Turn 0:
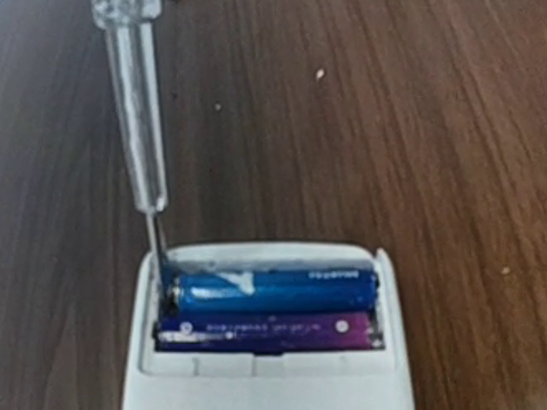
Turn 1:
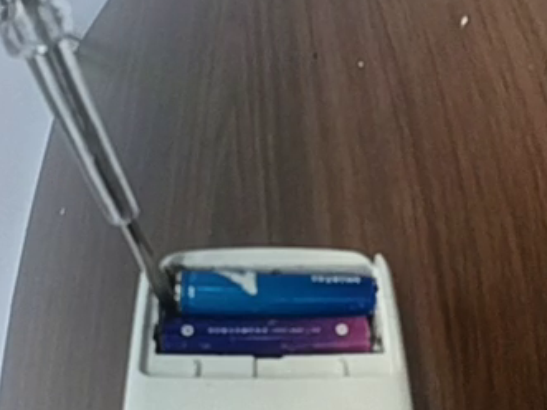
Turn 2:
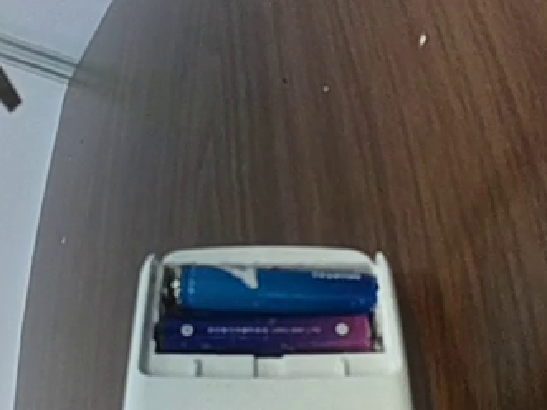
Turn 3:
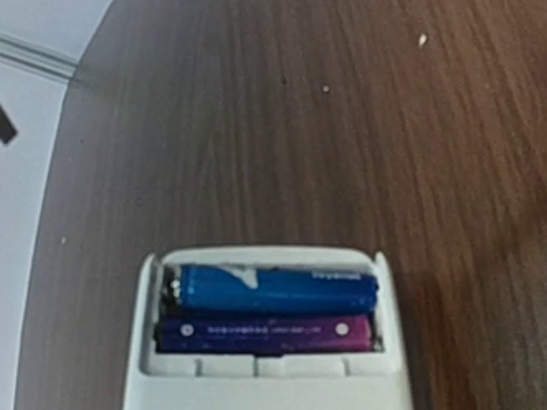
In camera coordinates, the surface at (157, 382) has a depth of 10 cm.
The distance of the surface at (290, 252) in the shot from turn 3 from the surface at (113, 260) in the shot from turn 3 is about 23 cm.
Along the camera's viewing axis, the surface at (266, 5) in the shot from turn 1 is 26 cm out.
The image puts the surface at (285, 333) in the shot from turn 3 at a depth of 11 cm.
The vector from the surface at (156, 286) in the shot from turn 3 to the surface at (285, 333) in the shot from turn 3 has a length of 3 cm.
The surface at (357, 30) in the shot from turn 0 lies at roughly 17 cm from the camera.
